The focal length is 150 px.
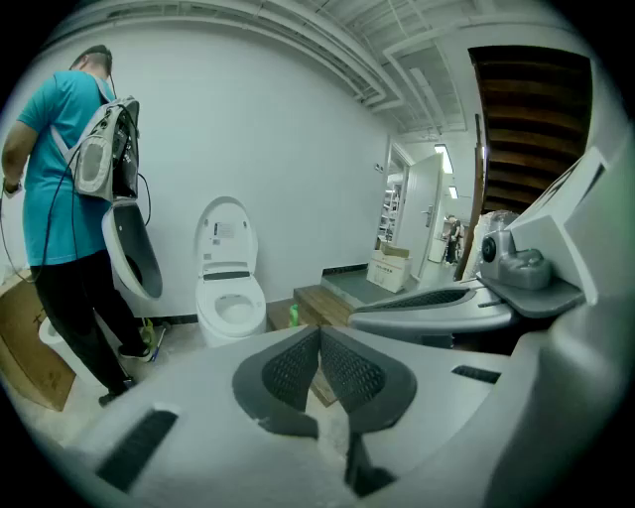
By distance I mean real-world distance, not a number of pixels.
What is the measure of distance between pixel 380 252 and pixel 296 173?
115.5 cm

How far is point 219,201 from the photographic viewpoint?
835 mm

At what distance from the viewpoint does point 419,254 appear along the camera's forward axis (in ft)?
6.493

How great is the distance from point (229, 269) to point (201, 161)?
0.714 meters

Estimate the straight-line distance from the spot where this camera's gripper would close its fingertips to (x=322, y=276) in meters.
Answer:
1.523

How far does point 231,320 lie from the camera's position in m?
0.823

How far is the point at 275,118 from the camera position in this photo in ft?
2.888

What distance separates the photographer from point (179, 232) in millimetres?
730

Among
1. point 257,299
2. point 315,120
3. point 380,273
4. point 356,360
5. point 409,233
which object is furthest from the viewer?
point 409,233

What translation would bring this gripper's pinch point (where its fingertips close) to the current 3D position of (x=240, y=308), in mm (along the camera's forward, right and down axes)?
(767, -512, 319)

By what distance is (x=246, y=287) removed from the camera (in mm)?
863

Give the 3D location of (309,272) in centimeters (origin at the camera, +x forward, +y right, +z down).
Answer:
(147.5, -8.8, 21.2)

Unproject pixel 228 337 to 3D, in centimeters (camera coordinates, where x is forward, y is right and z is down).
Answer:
(51.8, -37.2, 36.3)

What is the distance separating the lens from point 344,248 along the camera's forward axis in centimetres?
169.7

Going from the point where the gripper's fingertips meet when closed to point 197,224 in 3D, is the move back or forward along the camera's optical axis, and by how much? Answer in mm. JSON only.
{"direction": "forward", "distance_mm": 638}

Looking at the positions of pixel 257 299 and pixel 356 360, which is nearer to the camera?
pixel 356 360

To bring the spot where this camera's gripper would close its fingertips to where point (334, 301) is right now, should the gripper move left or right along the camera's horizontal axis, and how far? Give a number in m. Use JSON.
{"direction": "right", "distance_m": 0.146}

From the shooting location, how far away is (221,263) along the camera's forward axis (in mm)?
875

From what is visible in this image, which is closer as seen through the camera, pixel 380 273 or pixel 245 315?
pixel 245 315

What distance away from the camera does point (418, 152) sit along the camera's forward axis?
220.3cm

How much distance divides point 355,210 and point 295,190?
78.8cm

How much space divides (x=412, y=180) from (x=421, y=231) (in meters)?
1.050

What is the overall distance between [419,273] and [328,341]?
93.45 inches

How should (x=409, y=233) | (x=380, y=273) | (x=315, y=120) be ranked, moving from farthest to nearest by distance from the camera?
(x=409, y=233)
(x=380, y=273)
(x=315, y=120)

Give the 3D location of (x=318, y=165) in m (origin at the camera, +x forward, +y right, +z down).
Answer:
(1.218, 0.010, -0.765)

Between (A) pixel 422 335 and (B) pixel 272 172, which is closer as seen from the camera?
(A) pixel 422 335

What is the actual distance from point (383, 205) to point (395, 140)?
3.691 ft
